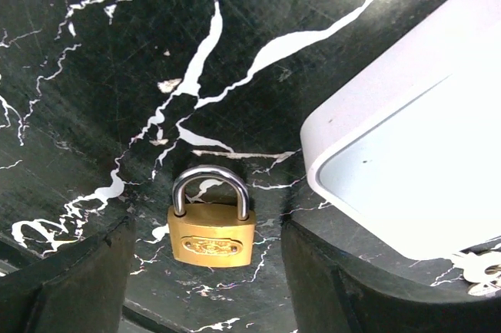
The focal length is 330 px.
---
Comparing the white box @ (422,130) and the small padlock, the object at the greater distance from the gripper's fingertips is the white box.
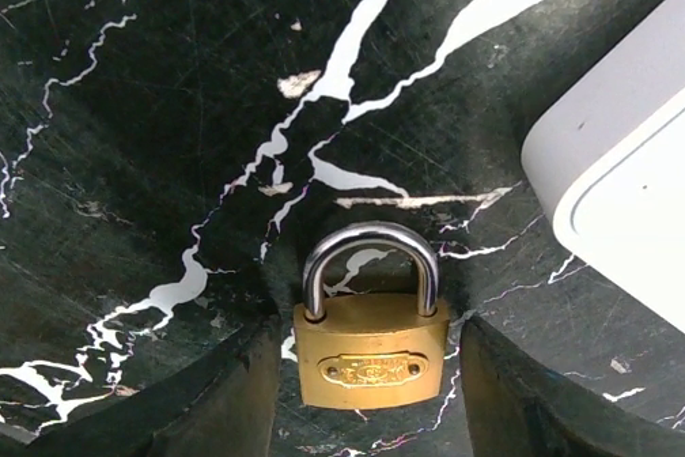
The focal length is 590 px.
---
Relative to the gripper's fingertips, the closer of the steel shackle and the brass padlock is the brass padlock.
